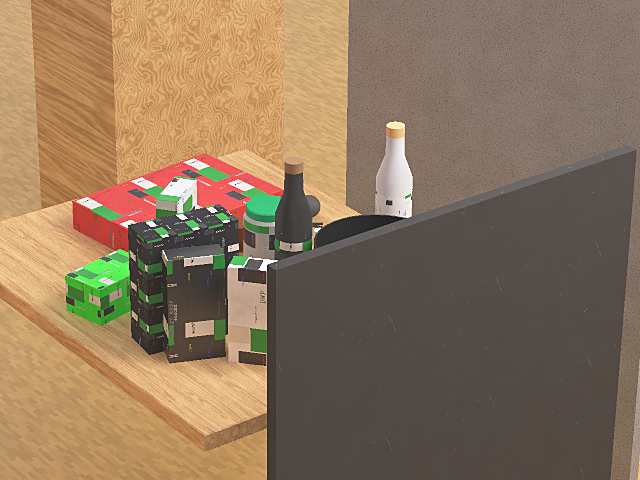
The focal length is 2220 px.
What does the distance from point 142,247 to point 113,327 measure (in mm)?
203

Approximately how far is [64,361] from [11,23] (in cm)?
200.3

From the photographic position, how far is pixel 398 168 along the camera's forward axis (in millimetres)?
3633

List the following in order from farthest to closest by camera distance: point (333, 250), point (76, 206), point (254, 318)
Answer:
point (76, 206)
point (254, 318)
point (333, 250)

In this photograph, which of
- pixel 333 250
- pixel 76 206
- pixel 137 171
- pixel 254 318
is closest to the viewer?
pixel 333 250

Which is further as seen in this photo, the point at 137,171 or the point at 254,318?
the point at 137,171

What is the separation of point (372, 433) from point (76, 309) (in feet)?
2.02

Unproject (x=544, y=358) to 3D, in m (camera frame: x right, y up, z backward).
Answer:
(0.334, -0.176, -3.302)

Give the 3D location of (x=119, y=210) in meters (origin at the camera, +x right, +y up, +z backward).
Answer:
(-0.337, 0.050, -3.735)

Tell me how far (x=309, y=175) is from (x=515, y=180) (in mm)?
1662

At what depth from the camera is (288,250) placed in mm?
3531

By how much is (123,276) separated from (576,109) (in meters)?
0.81

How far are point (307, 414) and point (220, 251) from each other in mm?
390

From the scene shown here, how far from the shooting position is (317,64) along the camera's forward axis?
6.16m

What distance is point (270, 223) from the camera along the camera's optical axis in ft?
11.80

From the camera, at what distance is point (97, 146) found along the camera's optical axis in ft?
16.33

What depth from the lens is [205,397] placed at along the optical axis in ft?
10.79

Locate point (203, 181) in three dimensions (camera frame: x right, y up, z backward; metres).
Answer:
(-0.201, 0.101, -3.841)

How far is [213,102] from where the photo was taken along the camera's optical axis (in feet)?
16.52

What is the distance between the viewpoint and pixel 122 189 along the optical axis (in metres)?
3.81

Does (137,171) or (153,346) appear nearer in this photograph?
(153,346)

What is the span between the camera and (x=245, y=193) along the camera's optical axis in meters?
3.80
